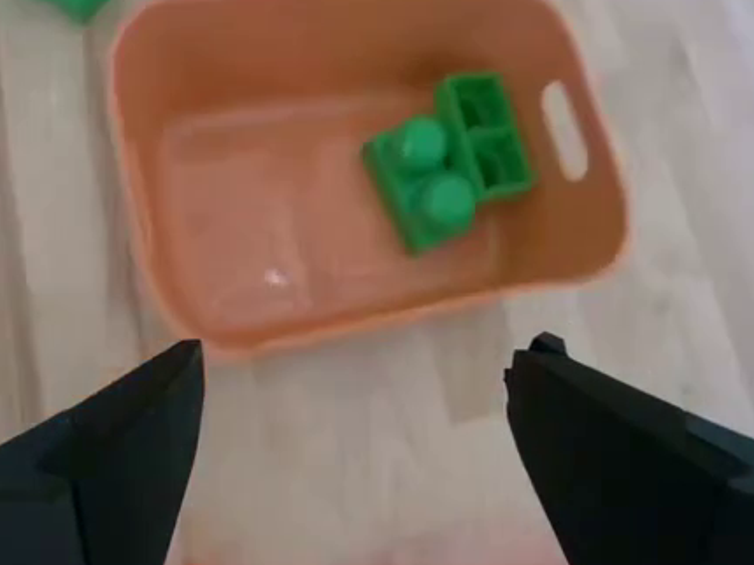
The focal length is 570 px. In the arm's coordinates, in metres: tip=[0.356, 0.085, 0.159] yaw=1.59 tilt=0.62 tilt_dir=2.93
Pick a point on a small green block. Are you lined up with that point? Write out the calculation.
Small green block: at (426, 193)
Where the gripper would land if lowered straight down: (260, 385)
Gap right in the image ≈ 0.074 m
Gap up in the image ≈ 0.088 m
Image right, in the arm's axes = (cos(yaw), sin(yaw)) = (cos(1.59), sin(1.59)) = (-0.019, 1.000)
Image up, in the arm's axes = (-sin(yaw), cos(yaw)) = (-1.000, -0.019)
Move = gap right * image right + gap up * image up = 0.074 * (-0.019, 1.000) + 0.088 * (-1.000, -0.019) = (-0.089, 0.072) m
New position = tip + move = (0.356, 0.085) + (-0.089, 0.072) = (0.267, 0.157) m
Length of the move = sqrt((-0.089)^2 + 0.072^2) = 0.114 m
Lined up (within 0.02 m)? 0.114 >= 0.02, so no
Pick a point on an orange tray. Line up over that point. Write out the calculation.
Orange tray: at (263, 74)
Where the gripper would land if lowered straight down: (260, 385)
Gap right in the image ≈ -0.003 m
Gap up in the image ≈ 0.145 m
Image right, in the arm's axes = (cos(yaw), sin(yaw)) = (cos(1.59), sin(1.59)) = (-0.019, 1.000)
Image up, in the arm's axes = (-sin(yaw), cos(yaw)) = (-1.000, -0.019)
Move = gap right * image right + gap up * image up = -0.003 * (-0.019, 1.000) + 0.145 * (-1.000, -0.019) = (-0.145, -0.006) m
New position = tip + move = (0.356, 0.085) + (-0.145, -0.006) = (0.211, 0.079) m
Length of the move = sqrt((-0.145)^2 + (-0.006)^2) = 0.145 m
Lined up to begin with (within 0.02 m)? 0.145 >= 0.02, so no
